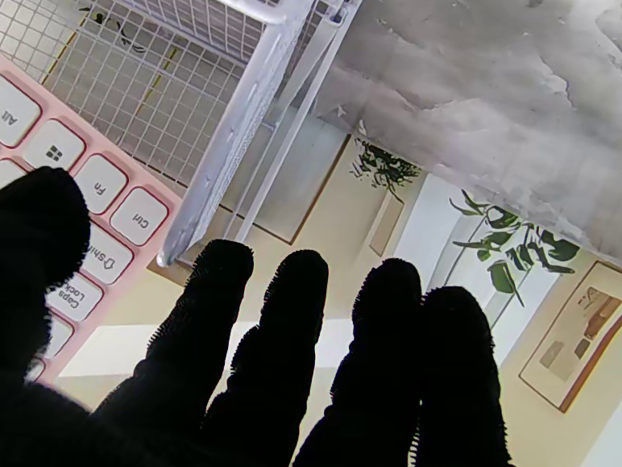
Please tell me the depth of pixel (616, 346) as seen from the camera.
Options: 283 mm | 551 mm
551 mm
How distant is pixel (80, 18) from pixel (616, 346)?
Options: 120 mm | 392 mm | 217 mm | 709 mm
709 mm
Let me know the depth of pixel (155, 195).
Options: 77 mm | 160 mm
160 mm
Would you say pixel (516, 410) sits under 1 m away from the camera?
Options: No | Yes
Yes
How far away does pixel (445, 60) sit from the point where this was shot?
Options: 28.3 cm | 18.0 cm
28.3 cm
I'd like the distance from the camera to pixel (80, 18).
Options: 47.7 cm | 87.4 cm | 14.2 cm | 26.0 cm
47.7 cm
